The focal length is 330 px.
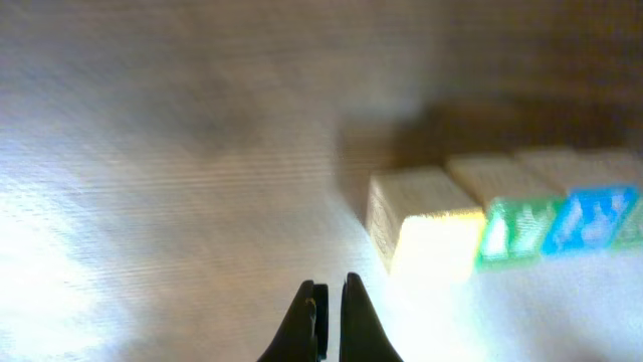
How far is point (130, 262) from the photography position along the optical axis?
0.125 metres

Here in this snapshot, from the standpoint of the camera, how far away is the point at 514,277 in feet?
0.593

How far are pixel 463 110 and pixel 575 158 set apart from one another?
0.057 m

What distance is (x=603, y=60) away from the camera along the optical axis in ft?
0.393

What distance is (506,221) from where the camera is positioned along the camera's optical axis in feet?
0.360

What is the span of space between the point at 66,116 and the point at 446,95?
12.1 cm

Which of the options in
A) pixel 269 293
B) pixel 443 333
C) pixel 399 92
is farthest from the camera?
pixel 443 333

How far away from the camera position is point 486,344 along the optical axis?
0.214 metres

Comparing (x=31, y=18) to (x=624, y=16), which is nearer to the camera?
(x=31, y=18)

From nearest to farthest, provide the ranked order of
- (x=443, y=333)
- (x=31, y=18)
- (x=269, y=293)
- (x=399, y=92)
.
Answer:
(x=31, y=18), (x=399, y=92), (x=269, y=293), (x=443, y=333)

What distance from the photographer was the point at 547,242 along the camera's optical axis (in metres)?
0.120

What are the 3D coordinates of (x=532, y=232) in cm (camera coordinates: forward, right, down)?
(11.6, 7.5, 1.8)

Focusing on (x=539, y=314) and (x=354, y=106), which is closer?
(x=354, y=106)

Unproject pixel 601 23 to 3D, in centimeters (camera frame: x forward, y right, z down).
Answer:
(11.2, 9.7, -5.5)

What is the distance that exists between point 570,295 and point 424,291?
108mm

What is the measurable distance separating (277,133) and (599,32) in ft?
0.387

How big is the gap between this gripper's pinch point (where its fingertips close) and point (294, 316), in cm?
2.6

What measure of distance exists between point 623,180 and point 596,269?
10.5 cm

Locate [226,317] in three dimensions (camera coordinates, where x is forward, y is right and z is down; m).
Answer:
(0.151, -0.045, 0.063)

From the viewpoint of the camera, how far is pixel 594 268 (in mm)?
192

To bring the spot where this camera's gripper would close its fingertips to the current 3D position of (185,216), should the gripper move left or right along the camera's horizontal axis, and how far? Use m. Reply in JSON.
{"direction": "left", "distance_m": 0.049}

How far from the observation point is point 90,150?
0.330 feet

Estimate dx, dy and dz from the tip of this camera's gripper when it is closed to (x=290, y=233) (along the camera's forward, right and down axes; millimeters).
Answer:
(38, -12, -13)

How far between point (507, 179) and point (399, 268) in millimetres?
52

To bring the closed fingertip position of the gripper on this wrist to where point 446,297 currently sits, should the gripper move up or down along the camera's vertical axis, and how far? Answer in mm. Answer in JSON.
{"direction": "down", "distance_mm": 29}

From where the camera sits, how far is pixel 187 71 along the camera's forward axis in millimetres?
95

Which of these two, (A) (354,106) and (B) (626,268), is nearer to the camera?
(A) (354,106)
